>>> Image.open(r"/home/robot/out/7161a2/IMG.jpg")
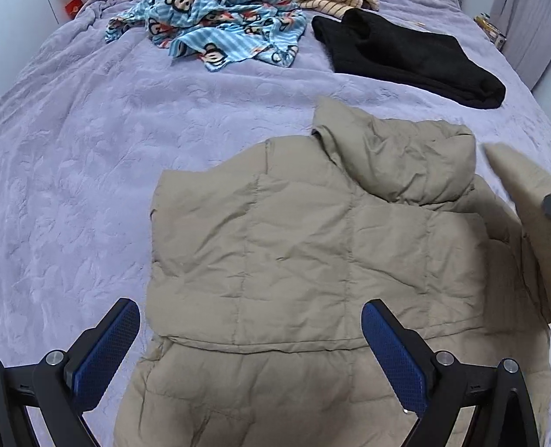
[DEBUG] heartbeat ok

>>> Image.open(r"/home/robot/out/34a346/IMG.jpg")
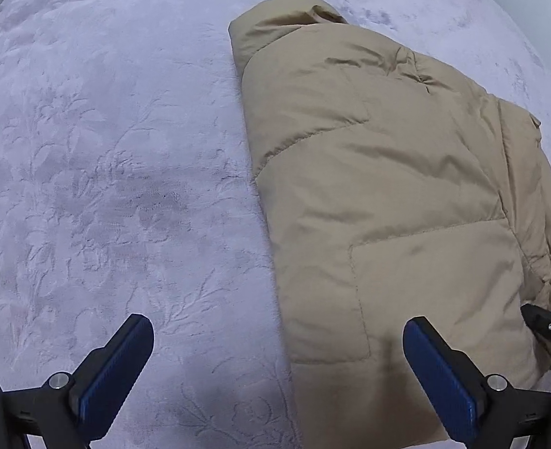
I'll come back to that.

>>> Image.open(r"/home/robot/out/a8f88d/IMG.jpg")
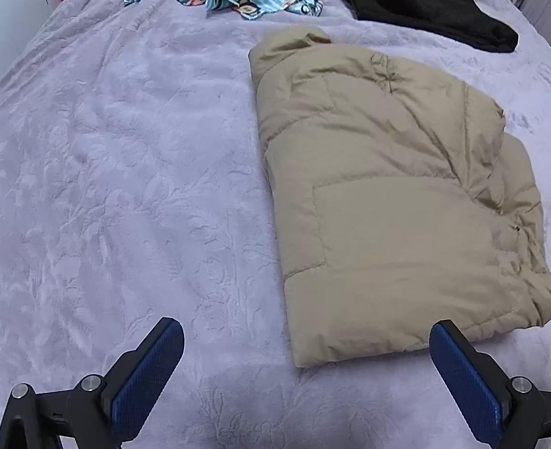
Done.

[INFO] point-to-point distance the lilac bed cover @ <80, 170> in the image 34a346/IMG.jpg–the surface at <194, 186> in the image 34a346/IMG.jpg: 119 mm
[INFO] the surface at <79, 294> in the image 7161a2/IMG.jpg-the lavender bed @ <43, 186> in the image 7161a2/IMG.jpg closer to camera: The surface at <79, 294> in the image 7161a2/IMG.jpg
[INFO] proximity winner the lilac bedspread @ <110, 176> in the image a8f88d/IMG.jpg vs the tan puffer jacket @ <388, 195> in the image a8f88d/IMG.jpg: The tan puffer jacket
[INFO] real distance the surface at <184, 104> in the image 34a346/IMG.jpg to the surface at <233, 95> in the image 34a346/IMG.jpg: 50 mm
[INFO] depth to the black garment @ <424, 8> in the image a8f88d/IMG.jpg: 467 mm
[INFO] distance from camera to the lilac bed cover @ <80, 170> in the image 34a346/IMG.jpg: 240 mm
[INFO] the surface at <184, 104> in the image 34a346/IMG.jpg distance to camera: 273 mm
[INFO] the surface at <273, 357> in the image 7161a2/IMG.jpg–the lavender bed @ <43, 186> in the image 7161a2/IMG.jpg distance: 393 mm
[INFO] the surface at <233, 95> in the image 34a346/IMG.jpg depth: 283 mm
